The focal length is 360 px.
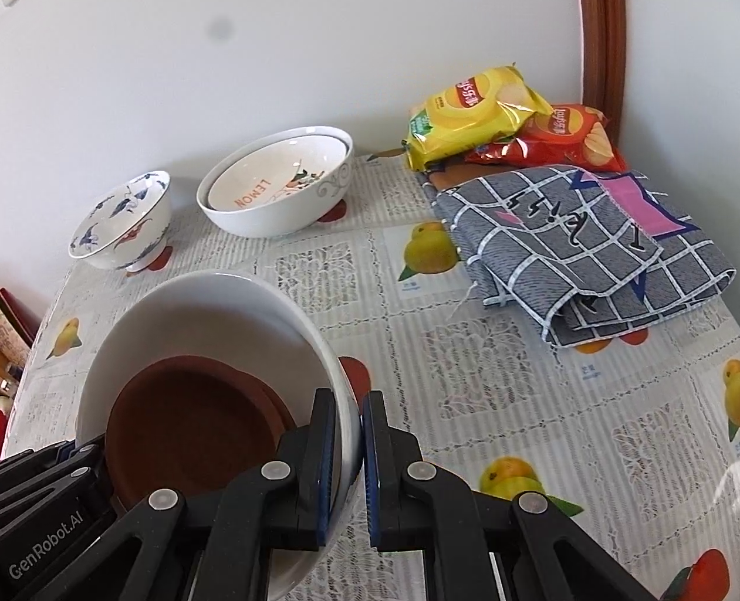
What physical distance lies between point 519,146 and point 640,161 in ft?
0.924

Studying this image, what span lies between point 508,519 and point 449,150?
1.312 feet

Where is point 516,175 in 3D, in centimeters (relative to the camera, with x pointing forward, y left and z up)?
(32.8, -14.8, 12.5)

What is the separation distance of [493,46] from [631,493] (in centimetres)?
56.2

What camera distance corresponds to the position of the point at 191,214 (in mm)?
494

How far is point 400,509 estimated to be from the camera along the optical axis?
6.8 centimetres

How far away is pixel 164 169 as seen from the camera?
47.2cm

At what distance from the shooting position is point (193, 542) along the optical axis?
0.058 meters

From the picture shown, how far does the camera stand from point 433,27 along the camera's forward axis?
15.51 inches

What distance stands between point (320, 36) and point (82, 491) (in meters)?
0.519

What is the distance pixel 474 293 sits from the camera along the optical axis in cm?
30.6

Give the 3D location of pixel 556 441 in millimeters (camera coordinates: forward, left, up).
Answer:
(213, -130, -96)

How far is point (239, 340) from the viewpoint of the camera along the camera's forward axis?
13.7 cm

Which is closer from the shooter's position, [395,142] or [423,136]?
[423,136]

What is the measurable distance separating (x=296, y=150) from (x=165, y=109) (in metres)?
0.213

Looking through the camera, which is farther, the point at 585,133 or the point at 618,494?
the point at 585,133

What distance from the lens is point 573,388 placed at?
23.4 centimetres

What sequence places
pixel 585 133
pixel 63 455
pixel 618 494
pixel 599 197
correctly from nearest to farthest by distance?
pixel 63 455 < pixel 618 494 < pixel 599 197 < pixel 585 133

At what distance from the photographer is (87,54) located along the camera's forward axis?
30.5 cm

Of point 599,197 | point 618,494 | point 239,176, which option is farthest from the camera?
point 239,176

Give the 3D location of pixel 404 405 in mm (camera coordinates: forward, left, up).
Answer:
(252, -25, -75)

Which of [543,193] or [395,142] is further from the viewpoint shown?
[395,142]

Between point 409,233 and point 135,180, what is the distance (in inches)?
16.75
